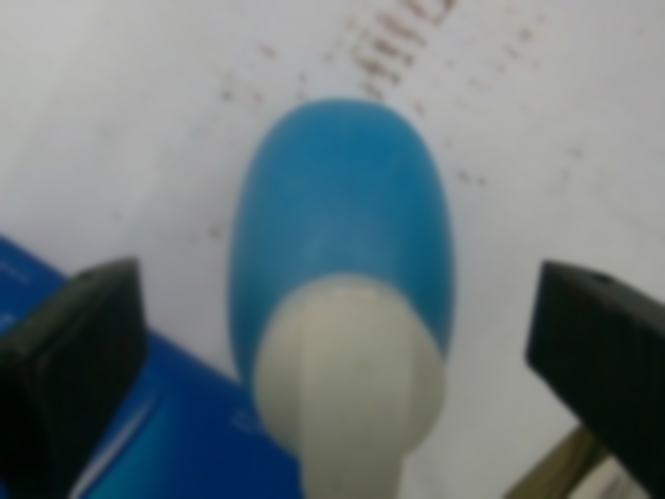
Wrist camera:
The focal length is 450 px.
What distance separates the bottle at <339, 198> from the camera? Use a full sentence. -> Looking through the camera, the bottle at <339, 198> is about 9.1 centimeters away.
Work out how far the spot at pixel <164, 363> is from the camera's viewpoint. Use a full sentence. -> The picture puts the spot at pixel <164, 363> at a depth of 25.5 centimeters.
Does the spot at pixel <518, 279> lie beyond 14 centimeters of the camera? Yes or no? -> Yes
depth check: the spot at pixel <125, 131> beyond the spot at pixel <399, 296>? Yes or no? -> Yes
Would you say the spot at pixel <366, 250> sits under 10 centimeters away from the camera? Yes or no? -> Yes
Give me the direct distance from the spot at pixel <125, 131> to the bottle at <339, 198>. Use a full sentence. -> Taking depth into account, the spot at pixel <125, 131> and the bottle at <339, 198> are 20.1 centimeters apart.
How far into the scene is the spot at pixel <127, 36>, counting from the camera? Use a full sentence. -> The spot at pixel <127, 36> has a depth from the camera of 23.2 centimeters.
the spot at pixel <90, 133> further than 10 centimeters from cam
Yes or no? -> Yes
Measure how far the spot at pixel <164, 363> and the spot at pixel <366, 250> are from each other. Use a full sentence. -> A straight line from the spot at pixel <164, 363> to the spot at pixel <366, 250> would be 21.0 centimeters long.
